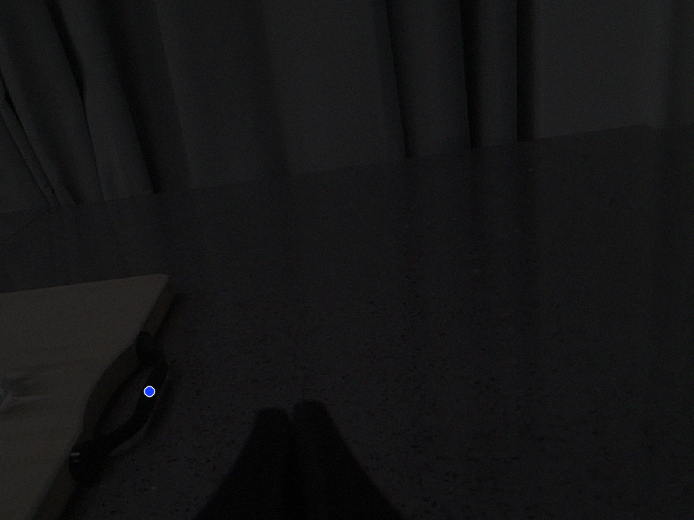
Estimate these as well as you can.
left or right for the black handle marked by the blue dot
left
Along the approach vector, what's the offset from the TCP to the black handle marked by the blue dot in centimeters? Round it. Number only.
17
